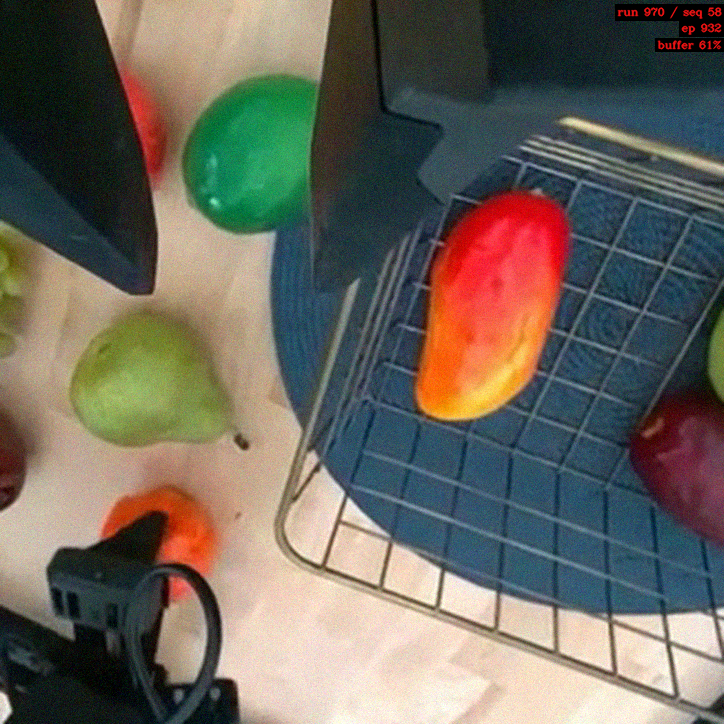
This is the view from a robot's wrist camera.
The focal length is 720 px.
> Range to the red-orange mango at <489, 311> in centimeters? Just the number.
33.3
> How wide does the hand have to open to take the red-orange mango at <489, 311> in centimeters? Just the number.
5.9
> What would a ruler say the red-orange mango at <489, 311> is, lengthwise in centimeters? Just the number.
11.1
